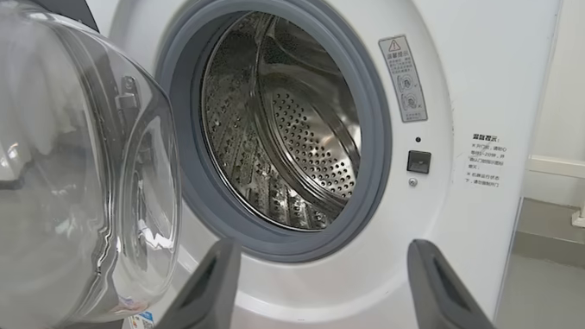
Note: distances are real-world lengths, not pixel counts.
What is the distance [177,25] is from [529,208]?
1191mm

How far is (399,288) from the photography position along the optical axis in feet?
1.483

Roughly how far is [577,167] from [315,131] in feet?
2.686

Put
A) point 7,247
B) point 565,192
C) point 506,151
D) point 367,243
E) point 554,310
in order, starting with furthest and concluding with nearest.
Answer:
point 565,192 > point 554,310 > point 367,243 > point 506,151 > point 7,247

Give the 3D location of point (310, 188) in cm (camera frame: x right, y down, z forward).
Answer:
(3.7, 5.3, 91.8)

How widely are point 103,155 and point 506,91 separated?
35.0cm

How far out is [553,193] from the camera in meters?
1.291

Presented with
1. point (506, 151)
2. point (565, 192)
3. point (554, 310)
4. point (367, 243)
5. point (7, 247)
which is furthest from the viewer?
point (565, 192)

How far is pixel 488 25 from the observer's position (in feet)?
1.158

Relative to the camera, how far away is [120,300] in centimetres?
37.3

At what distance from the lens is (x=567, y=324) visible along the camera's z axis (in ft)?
2.872

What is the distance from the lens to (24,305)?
1.000 feet

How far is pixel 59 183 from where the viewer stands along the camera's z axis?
334 mm

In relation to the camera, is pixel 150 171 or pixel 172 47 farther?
pixel 172 47

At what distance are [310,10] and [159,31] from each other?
0.220m

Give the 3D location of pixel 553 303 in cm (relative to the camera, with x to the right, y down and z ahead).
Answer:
(62.3, 32.9, 94.7)

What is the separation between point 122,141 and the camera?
0.402 meters

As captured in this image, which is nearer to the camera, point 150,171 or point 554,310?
point 150,171

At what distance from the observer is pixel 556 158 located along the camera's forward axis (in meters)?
1.238

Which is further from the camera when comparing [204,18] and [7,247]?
[204,18]

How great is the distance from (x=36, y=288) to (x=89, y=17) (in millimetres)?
305

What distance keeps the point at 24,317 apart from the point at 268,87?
27.48 inches

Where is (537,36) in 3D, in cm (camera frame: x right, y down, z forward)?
(19.3, -10.1, 33.7)
